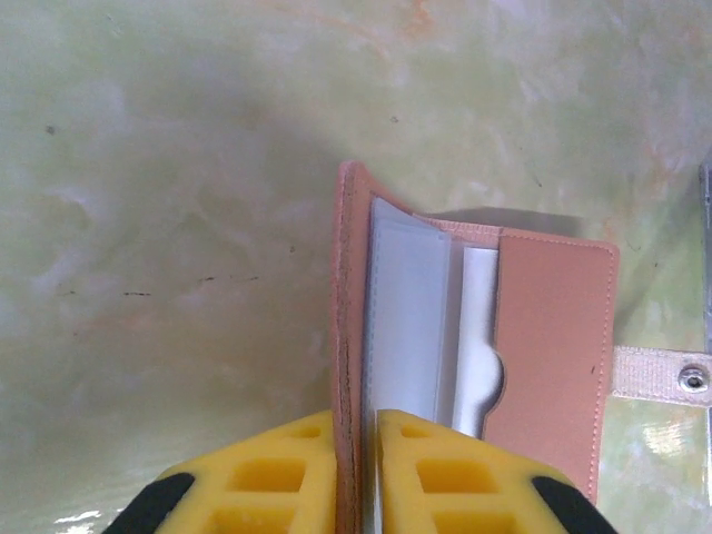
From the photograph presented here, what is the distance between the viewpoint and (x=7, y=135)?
0.091m

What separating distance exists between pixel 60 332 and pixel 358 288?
0.068 metres

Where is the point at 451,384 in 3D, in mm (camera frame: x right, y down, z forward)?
(31, 38, 142)

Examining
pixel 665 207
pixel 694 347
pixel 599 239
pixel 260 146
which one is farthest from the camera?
pixel 694 347

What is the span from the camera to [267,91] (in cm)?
11.7

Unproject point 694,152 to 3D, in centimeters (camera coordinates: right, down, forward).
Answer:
(17.4, -5.9, 22.3)

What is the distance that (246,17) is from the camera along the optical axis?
0.113 meters

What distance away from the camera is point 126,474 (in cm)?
10.6

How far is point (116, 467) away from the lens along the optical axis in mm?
104

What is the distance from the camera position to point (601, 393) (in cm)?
16.0

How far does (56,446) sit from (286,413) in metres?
0.055

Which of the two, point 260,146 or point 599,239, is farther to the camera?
point 599,239

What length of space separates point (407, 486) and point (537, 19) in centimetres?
17.3

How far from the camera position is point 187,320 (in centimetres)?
11.1

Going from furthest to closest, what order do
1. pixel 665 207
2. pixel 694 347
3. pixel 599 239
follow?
pixel 694 347, pixel 665 207, pixel 599 239

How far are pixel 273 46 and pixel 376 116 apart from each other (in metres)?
0.036

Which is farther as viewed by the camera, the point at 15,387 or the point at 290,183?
the point at 290,183

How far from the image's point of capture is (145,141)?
0.104 meters

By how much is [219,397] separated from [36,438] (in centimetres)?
4.0

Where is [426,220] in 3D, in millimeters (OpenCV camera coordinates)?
(23, -15, 142)

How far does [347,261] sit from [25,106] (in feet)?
0.252

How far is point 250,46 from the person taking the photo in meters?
0.114

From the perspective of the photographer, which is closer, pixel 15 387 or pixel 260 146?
pixel 15 387
